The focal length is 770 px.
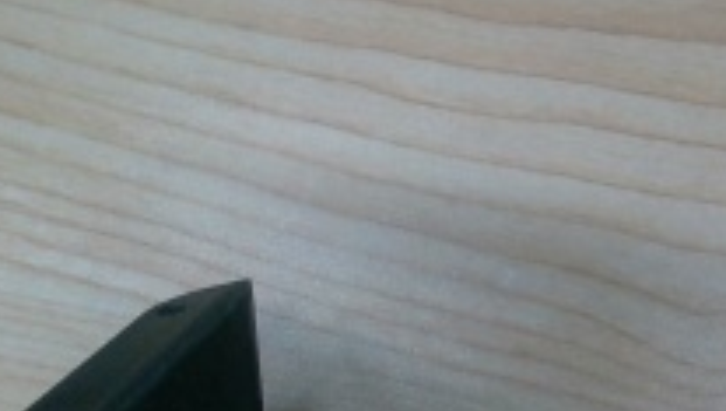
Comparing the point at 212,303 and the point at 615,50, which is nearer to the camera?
the point at 212,303

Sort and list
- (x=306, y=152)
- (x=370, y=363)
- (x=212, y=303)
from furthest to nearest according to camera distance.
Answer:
1. (x=306, y=152)
2. (x=370, y=363)
3. (x=212, y=303)

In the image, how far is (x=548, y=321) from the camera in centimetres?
10.5

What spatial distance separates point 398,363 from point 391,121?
43 mm

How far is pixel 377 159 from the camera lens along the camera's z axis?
125 mm

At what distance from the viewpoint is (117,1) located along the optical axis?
0.154 meters

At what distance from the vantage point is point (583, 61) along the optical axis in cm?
13.0

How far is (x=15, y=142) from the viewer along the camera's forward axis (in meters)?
0.138

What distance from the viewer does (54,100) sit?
142mm

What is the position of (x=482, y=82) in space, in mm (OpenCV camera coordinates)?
(21, -21, 131)

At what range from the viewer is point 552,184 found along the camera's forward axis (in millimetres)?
118

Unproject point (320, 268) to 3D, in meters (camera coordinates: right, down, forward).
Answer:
(-0.006, 0.010, 0.116)

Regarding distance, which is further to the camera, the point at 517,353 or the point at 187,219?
the point at 187,219

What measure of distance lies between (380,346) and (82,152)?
0.201 ft

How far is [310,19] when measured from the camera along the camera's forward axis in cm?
14.5

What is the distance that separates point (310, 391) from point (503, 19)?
0.075 metres

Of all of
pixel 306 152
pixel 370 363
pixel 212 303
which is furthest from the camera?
pixel 306 152

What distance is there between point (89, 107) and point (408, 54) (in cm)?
5.5

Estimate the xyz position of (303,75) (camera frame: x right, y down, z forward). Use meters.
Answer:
(-0.009, -0.022, 0.137)

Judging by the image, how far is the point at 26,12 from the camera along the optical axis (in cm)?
15.6

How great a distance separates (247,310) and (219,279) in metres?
0.031

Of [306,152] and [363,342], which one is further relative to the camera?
[306,152]
